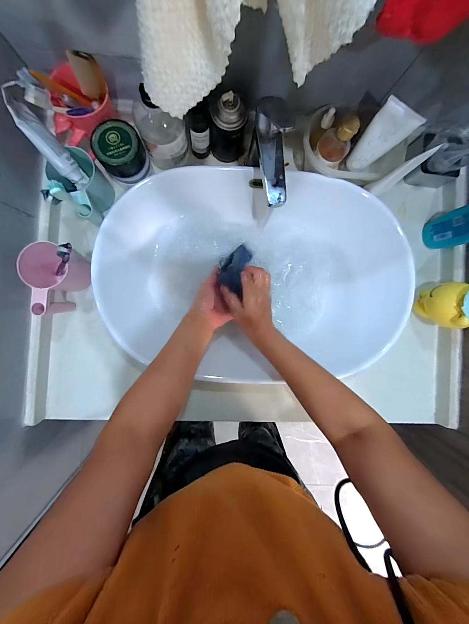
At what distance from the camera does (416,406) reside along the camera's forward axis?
565 mm

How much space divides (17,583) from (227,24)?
1.367ft

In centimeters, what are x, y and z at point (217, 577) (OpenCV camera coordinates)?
(-1.3, 19.6, 20.7)

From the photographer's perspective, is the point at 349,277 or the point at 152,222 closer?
the point at 152,222

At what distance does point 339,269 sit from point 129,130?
0.472m

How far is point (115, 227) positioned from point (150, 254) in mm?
82

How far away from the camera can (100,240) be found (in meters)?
0.445

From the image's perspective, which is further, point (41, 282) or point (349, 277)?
point (349, 277)

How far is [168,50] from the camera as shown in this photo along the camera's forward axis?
210 millimetres

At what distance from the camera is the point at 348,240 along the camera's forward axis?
0.548 meters

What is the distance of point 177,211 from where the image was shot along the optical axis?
0.517 metres

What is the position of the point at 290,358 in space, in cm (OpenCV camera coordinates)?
(9.0, 7.1, 42.7)

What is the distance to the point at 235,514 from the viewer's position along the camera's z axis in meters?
0.259

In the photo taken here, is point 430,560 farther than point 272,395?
No

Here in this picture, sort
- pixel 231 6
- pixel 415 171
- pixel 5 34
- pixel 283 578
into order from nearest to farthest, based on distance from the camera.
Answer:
pixel 231 6 < pixel 283 578 < pixel 5 34 < pixel 415 171

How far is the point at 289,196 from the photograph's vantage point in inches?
21.54

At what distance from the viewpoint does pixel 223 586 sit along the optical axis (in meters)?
0.202

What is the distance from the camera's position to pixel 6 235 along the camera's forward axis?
0.389 m

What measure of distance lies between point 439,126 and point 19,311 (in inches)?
33.07

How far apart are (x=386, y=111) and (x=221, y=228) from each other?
0.332 m

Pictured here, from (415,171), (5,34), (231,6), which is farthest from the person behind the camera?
(415,171)

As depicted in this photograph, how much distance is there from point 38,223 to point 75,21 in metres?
0.296

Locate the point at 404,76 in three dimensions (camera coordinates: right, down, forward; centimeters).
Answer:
(26.7, -37.4, 39.2)
